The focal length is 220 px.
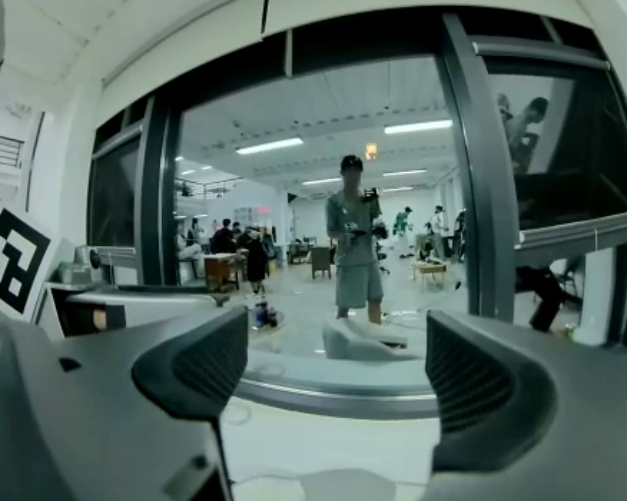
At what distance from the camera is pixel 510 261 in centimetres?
52.4

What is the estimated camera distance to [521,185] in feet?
1.668

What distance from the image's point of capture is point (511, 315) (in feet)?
1.752

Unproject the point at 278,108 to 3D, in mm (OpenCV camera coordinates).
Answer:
(-504, -1845, 2424)

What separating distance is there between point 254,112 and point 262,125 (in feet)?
1.336

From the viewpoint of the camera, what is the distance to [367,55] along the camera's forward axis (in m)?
0.755

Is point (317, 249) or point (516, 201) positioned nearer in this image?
point (516, 201)

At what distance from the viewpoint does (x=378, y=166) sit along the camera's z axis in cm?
407.7

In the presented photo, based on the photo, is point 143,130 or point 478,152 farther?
point 143,130

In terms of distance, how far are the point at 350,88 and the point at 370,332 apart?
2.502 meters

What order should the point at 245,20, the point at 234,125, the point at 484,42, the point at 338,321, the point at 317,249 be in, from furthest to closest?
the point at 317,249, the point at 234,125, the point at 338,321, the point at 245,20, the point at 484,42

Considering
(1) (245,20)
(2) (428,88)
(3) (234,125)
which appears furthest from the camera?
(3) (234,125)

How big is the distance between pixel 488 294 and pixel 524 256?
0.577ft

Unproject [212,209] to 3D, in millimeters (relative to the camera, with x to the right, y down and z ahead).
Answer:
(-2265, -848, 4554)

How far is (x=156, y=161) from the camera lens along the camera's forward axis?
1.042 meters

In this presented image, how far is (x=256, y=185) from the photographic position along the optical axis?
428.3cm

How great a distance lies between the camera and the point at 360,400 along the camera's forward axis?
85.0cm

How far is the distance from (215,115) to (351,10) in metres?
2.625

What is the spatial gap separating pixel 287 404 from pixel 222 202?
439.4 cm

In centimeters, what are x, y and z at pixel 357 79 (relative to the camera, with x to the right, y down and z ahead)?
(44.9, -185.4, 184.4)

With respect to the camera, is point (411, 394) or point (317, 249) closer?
point (411, 394)

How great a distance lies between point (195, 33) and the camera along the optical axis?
748 millimetres

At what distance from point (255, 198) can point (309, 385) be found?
3927 millimetres
